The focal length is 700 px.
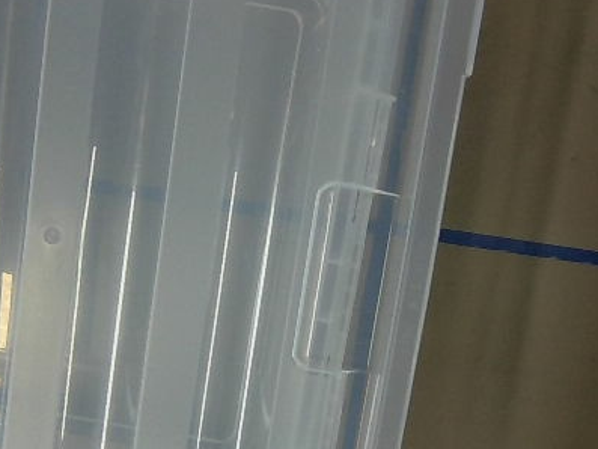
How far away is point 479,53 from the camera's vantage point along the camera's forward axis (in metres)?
0.482

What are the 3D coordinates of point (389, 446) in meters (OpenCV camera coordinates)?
(0.041, 0.102, 0.319)

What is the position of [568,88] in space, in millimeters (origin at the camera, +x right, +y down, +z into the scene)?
(185, -93, 483)

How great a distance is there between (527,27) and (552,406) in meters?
0.267

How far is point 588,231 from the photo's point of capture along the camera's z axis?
0.493 meters

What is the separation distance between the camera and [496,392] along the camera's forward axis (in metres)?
0.504

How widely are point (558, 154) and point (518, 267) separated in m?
0.083

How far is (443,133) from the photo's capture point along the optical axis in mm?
316

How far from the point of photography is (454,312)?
0.498 meters

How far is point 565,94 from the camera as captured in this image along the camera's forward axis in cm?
48.3

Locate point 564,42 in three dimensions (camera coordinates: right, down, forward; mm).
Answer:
(180, -123, 480)

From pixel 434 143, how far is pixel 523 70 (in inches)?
7.90

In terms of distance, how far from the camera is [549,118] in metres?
0.485

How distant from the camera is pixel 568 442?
1.665 feet

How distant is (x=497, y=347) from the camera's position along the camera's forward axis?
501 millimetres
